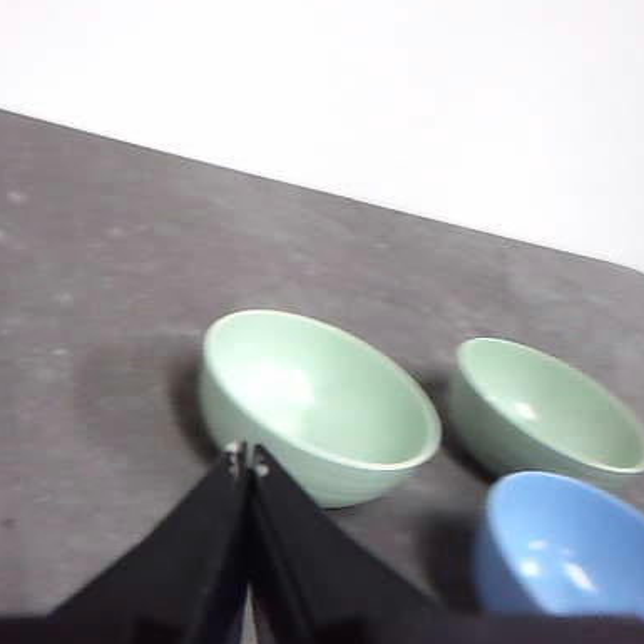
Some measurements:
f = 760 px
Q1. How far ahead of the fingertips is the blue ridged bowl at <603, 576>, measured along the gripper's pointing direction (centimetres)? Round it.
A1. ~23 cm

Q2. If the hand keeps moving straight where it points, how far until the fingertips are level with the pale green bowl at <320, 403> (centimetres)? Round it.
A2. ~31 cm

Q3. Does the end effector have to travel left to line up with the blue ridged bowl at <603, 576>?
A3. no

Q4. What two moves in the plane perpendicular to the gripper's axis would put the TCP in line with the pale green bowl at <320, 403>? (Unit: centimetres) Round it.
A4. 5 cm right; 14 cm down

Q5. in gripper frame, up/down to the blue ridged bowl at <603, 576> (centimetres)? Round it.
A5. 21 cm down

